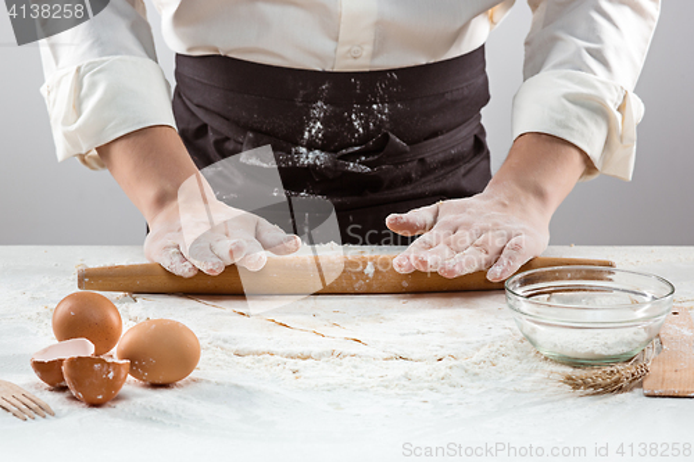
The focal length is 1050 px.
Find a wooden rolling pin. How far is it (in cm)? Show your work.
Pixel: (299, 279)
Endpoints: (78, 283), (611, 262)
Span in the image = sqrt((611 - 78)**2 + (283 - 262)**2) = 533 px
Real span ~ 48.3 cm
Distance from the camera = focal length * real span / span in the image = 1050 * 48.3 / 533 = 95.2 cm
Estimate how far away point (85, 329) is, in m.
0.788
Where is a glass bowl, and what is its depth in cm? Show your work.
Pixel: (589, 311)
Endpoints: (508, 307), (666, 314)
Span in the image = sqrt((666 - 508)**2 + (314 - 307)**2) = 158 px
Real span ~ 11.8 cm
Distance from the camera = focal length * real span / span in the image = 1050 * 11.8 / 158 = 78.4 cm
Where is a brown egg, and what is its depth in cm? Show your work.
Pixel: (160, 351)
Endpoints: (118, 348), (199, 354)
Span in the image = sqrt((199 - 118)**2 + (354 - 348)**2) = 81 px
Real span ~ 5.7 cm
Distance from the camera = focal length * real span / span in the image = 1050 * 5.7 / 81 = 73.9 cm
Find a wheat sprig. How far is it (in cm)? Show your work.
Pixel: (612, 375)
Endpoints: (571, 387), (654, 355)
Span in the image = sqrt((654 - 571)**2 + (387 - 355)**2) = 89 px
Real span ~ 6.3 cm
Distance from the camera = focal length * real span / span in the image = 1050 * 6.3 / 89 = 74.3 cm
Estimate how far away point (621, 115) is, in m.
1.091
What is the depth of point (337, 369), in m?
0.786
